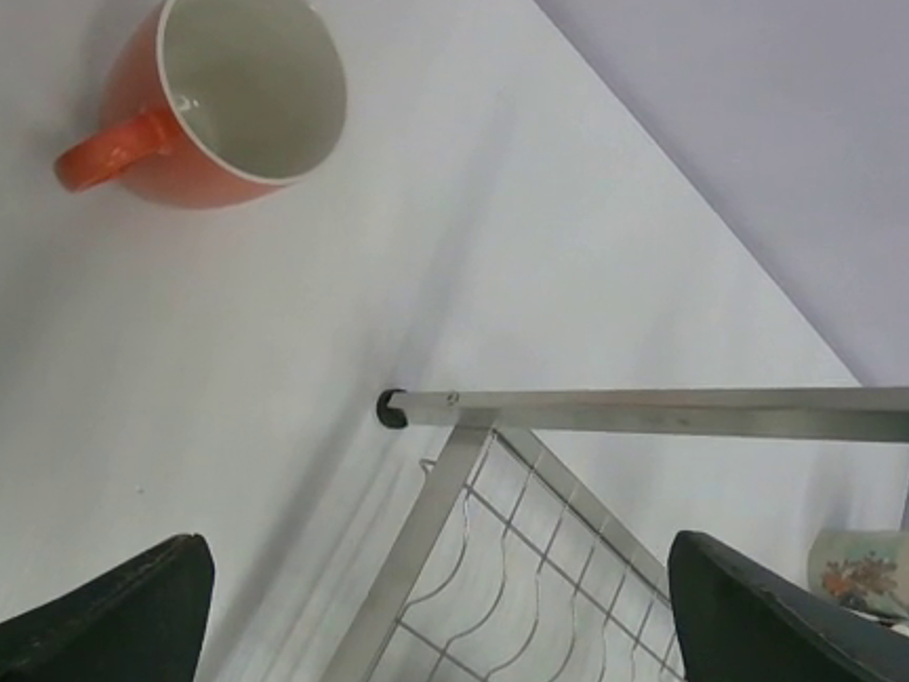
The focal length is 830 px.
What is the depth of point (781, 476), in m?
0.769
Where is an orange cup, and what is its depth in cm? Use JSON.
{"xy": [226, 89], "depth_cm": 37.5}
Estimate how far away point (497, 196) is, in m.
0.532
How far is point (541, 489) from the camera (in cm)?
49.5
